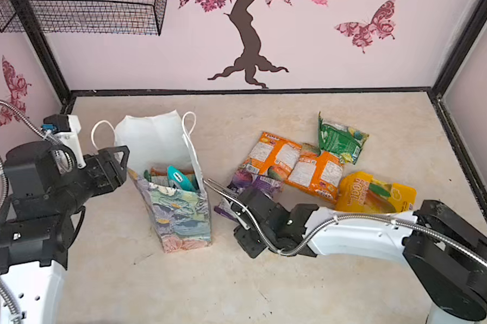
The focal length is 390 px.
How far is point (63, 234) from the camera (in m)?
0.505
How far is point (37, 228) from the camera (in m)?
0.487
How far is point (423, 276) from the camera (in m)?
0.483
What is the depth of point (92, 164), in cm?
62.3
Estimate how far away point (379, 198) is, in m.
0.931
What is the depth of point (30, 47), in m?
1.077
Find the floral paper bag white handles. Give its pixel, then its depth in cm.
(168, 179), 82.3 cm
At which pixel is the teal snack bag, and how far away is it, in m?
(175, 175), 0.817 m
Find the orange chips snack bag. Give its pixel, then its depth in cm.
(155, 176), 95.2 cm
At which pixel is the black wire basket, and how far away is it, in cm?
(72, 2), 122.8 cm
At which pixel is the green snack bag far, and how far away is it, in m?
(347, 143), 1.062 m
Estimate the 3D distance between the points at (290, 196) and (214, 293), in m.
0.295
